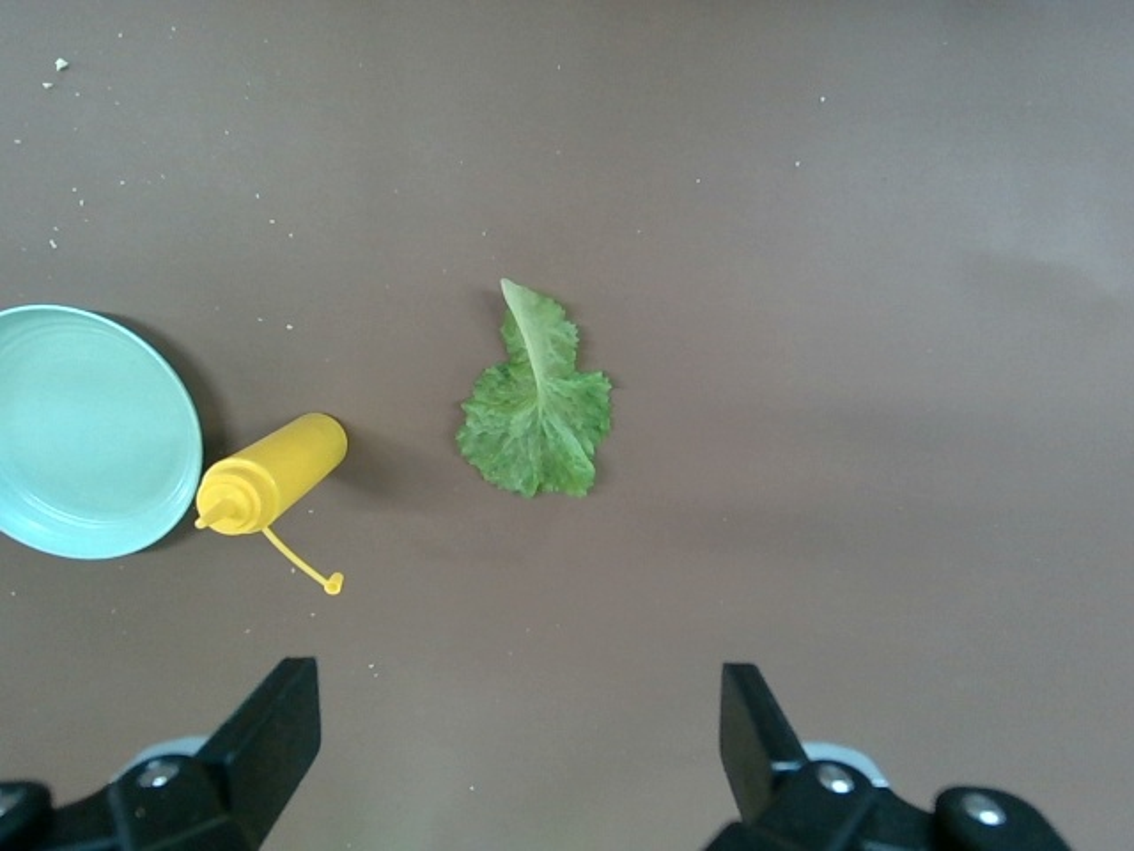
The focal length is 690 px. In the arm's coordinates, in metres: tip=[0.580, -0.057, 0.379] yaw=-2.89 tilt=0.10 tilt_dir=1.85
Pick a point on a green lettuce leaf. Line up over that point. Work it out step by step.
Green lettuce leaf: pixel (537, 415)
Where the gripper would land: (550, 403)
Error right in the image ≈ -0.010 m
Error up in the image ≈ -0.009 m
Image right, in the arm's axes = (cos(yaw), sin(yaw)) = (cos(-2.89), sin(-2.89)) = (-0.969, -0.249)
Image up, in the arm's axes = (-sin(yaw), cos(yaw)) = (0.249, -0.969)
Move = error right * image right + error up * image up = -0.010 * (-0.969, -0.249) + (-0.009) * (0.249, -0.969) = (0.007, 0.011) m
Target = tip + move = (0.580, -0.057) + (0.007, 0.011) = (0.587, -0.046) m
Distance to move = sqrt(0.007^2 + 0.011^2) = 0.013 m
Already lined up (within 0.02 m)? 0.013 < 0.02, so yes
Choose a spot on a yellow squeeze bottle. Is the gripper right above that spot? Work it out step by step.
Yellow squeeze bottle: pixel (257, 483)
Where the gripper would land: (550, 403)
Error right in the image ≈ -0.170 m
Error up in the image ≈ -0.022 m
Image right, in the arm's axes = (cos(yaw), sin(yaw)) = (cos(-2.89), sin(-2.89)) = (-0.969, -0.249)
Image up, in the arm's axes = (-sin(yaw), cos(yaw)) = (0.249, -0.969)
Move = error right * image right + error up * image up = -0.170 * (-0.969, -0.249) + (-0.022) * (0.249, -0.969) = (0.159, 0.064) m
Target = tip + move = (0.580, -0.057) + (0.159, 0.064) = (0.739, 0.007) m
Distance to move = sqrt(0.159^2 + 0.064^2) = 0.171 m
Lined up (within 0.02 m)? 0.171 >= 0.02, so no
